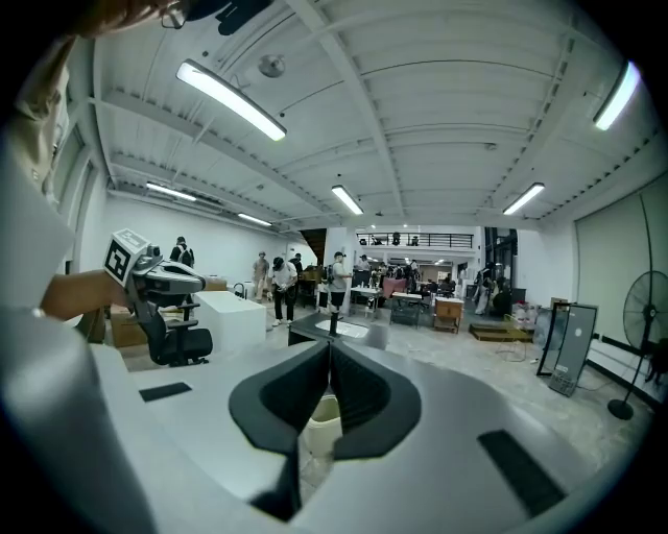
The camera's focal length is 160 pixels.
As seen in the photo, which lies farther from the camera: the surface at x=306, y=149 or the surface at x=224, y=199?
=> The surface at x=224, y=199.
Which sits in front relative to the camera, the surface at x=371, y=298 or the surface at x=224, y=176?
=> The surface at x=224, y=176.
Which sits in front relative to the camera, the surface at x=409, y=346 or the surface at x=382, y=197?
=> The surface at x=409, y=346.
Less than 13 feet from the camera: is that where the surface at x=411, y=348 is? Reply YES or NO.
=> YES.
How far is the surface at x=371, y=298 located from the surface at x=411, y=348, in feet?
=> 6.6 feet.
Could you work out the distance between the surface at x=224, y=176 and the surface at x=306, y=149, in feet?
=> 6.3 feet.
